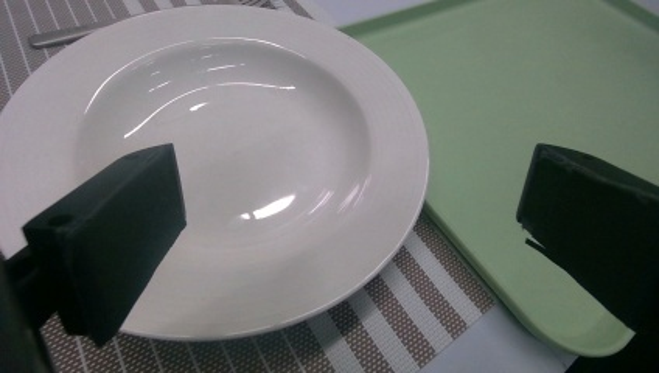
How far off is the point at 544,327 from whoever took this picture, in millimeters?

172 mm.

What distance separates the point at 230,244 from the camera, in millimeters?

167 mm.

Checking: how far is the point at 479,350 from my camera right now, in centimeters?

16.4 cm.

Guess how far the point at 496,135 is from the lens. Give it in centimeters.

23.9 cm.

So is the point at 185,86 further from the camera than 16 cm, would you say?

Yes.

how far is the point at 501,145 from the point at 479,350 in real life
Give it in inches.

5.5 in.

